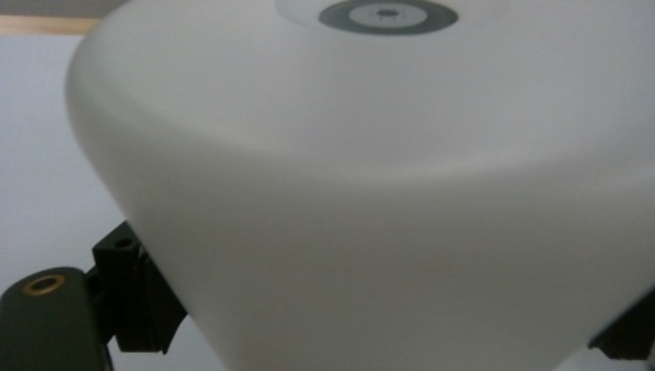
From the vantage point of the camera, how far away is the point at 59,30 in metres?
0.326

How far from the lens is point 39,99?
22.7 cm

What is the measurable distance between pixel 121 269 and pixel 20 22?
0.404 m

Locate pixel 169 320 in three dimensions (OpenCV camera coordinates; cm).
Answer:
(-2.9, 2.5, 6.1)

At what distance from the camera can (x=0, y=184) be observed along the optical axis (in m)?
0.172

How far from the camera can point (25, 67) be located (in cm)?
24.9

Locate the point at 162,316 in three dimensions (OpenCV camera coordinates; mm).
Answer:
(-29, 23, 60)

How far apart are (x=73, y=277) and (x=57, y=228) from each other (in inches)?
5.78

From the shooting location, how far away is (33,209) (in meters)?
0.168

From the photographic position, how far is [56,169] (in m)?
0.191

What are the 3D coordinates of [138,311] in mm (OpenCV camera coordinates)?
(-32, 21, 56)

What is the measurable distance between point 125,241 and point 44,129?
0.217 metres

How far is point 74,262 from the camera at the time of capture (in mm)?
156

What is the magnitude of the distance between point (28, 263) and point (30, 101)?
5.38 inches

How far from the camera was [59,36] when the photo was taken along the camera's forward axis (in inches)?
11.66

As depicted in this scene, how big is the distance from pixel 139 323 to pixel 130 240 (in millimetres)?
15

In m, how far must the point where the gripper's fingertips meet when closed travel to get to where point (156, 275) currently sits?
0.068

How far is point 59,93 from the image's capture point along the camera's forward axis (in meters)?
0.240
